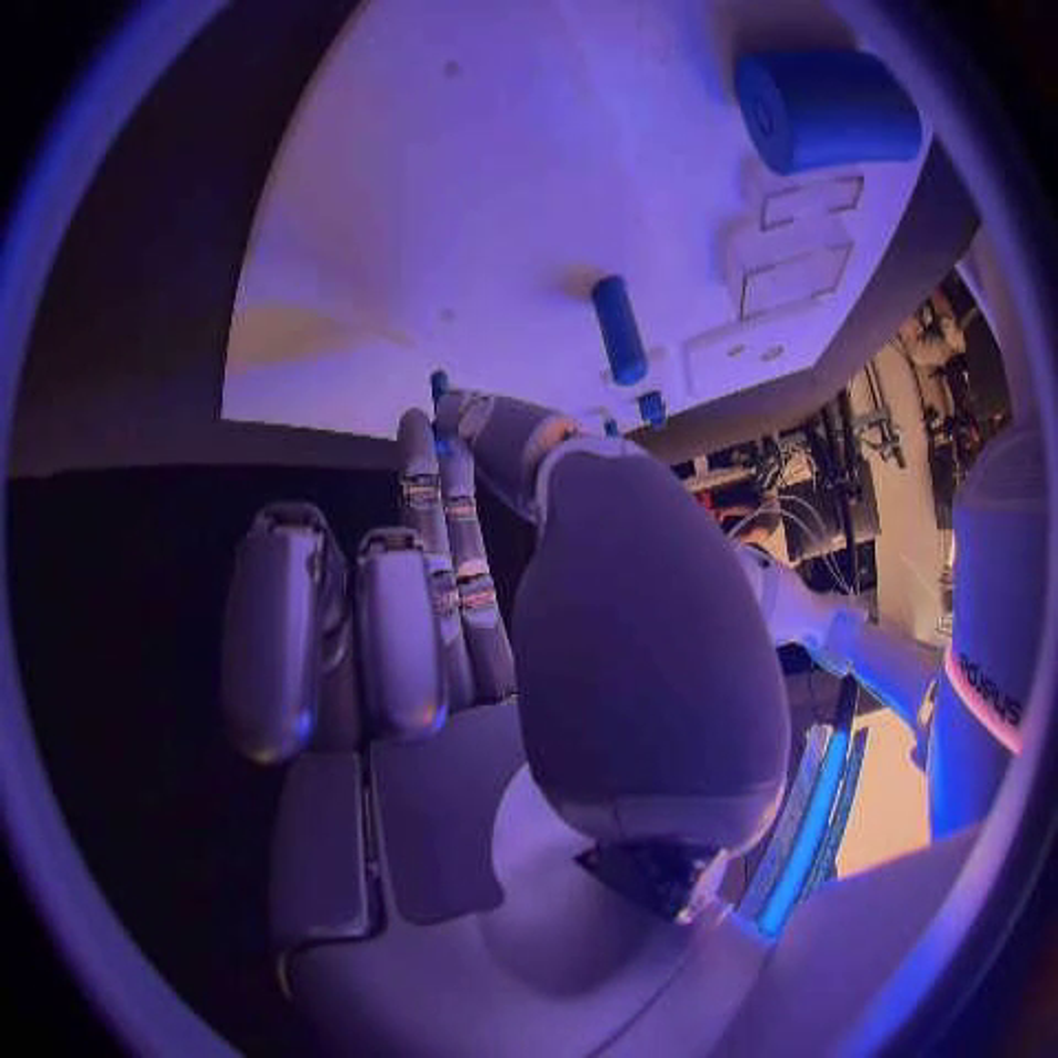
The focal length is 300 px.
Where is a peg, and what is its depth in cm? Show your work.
Position in the image: (620, 329)
Endpoints: (605, 279), (634, 385)
Size in pixels = sqrt((634 - 605)^2 + (385 - 279)^2) = 110 px
Actual size ≈ 4.4 cm
Distance from the camera = focal length * actual size / size in pixels = 300 * 4.4 / 110 = 12.0 cm
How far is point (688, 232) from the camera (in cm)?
9.6
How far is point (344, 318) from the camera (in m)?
0.10
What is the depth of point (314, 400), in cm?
14.9
